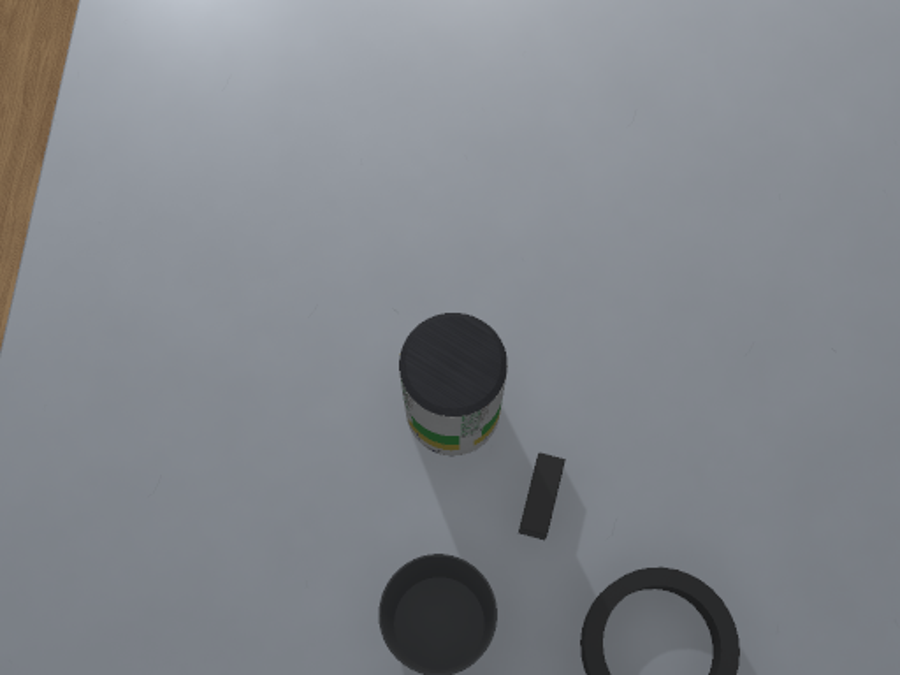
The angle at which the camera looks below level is 72°.
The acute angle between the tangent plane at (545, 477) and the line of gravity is 90°.
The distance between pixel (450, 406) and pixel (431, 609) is 16.1 cm.
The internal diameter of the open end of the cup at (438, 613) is 6.8 cm.
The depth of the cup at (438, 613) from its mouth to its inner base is 8.4 cm.
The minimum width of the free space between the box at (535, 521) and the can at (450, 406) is 3.5 cm.
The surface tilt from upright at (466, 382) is 90°.
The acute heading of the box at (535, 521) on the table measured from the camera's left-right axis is 75°.
